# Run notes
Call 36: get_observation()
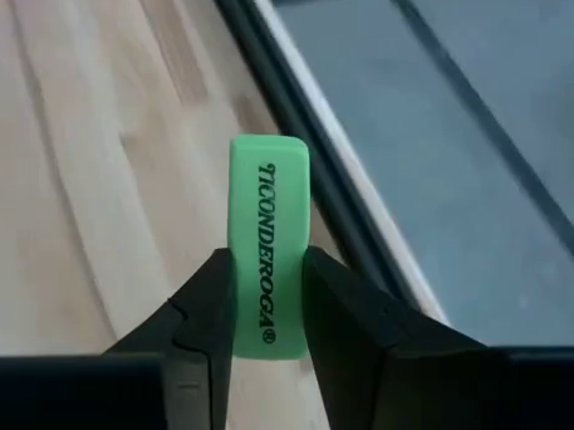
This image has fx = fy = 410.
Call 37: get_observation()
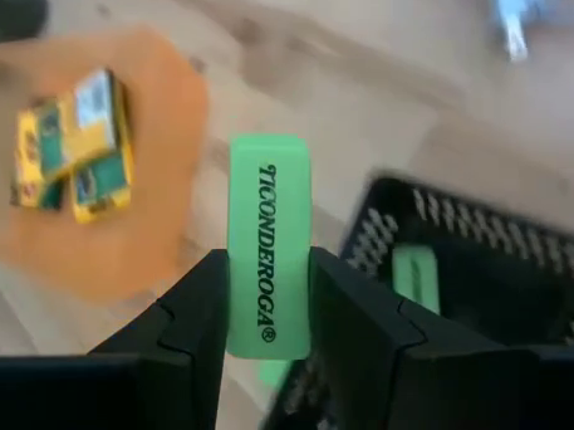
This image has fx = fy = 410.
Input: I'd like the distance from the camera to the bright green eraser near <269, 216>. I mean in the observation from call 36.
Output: ~10.1 centimetres
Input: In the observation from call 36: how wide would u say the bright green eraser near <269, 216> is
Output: ~1.9 centimetres
